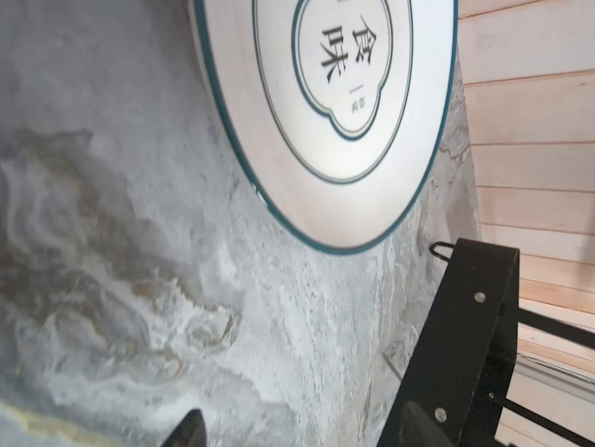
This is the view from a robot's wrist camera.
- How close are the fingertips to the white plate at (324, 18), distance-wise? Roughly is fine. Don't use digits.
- seventeen centimetres
